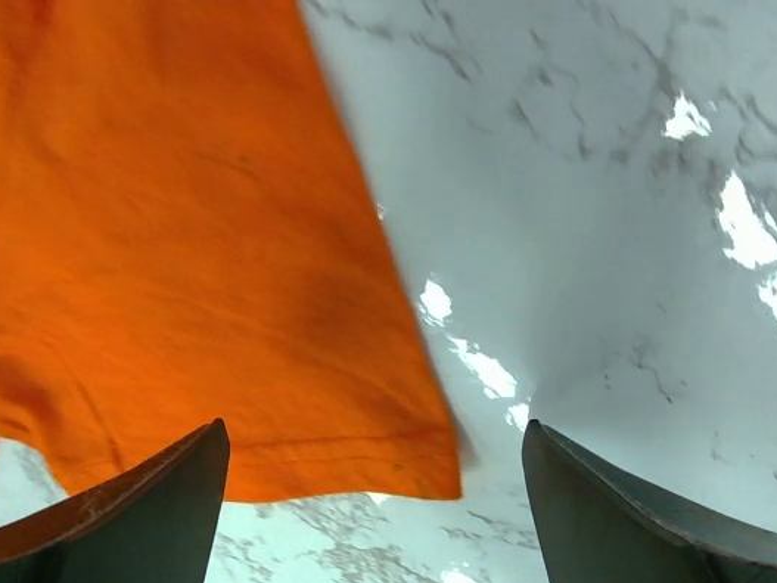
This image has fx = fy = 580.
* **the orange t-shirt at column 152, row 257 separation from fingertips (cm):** 8
